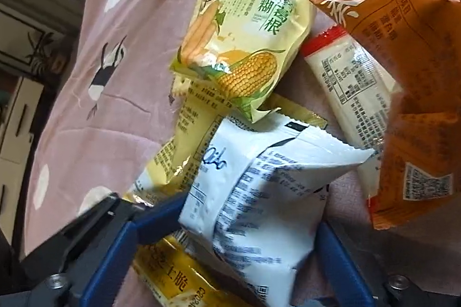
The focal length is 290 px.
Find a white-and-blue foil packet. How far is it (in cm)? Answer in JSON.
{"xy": [257, 200], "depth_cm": 9.9}
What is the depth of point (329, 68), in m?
0.13
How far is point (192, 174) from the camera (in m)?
0.17
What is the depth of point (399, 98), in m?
0.07
